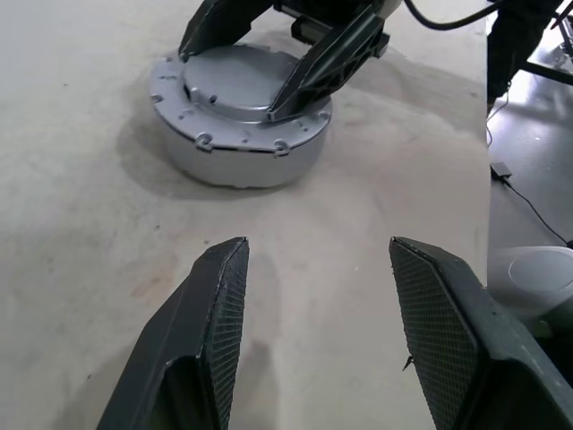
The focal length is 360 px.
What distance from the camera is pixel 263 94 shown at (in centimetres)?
17.3

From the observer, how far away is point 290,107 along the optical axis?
16.6 centimetres

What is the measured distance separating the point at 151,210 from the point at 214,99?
60mm

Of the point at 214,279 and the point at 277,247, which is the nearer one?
the point at 214,279

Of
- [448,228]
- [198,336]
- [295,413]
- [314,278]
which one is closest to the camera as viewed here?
[198,336]

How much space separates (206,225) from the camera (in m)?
0.163

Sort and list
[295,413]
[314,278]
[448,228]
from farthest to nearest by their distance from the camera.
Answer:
[448,228]
[314,278]
[295,413]

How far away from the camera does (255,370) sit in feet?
0.420

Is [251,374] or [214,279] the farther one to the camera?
[251,374]

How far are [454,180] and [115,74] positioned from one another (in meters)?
0.213

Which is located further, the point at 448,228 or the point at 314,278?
the point at 448,228

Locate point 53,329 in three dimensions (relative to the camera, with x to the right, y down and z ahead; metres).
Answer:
(-0.086, 0.042, 0.128)

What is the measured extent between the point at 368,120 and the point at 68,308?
18.9cm

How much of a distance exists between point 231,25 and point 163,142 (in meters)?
0.078

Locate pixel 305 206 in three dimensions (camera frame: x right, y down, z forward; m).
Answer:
(0.010, -0.005, 0.177)

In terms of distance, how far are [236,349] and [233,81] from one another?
0.438 feet

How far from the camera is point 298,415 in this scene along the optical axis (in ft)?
0.396

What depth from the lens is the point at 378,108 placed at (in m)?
0.233

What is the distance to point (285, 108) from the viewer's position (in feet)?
0.543

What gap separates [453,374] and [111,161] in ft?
0.572

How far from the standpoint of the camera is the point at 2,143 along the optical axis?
0.569 ft

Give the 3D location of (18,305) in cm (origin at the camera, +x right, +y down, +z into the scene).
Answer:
(-10.1, 3.4, 13.2)

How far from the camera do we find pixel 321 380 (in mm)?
129
